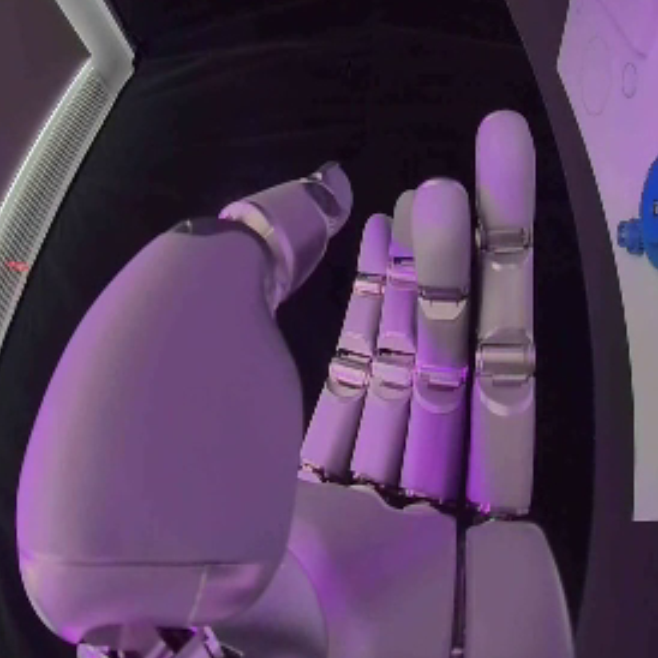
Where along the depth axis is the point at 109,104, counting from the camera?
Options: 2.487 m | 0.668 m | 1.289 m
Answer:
1.289 m
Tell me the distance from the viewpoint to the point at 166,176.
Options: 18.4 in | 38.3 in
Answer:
38.3 in
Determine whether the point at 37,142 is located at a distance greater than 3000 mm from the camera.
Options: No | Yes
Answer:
No
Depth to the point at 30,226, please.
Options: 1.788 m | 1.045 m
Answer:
1.045 m
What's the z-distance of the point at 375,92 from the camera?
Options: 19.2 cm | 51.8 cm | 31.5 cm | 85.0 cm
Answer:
85.0 cm
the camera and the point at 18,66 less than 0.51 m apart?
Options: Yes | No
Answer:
No
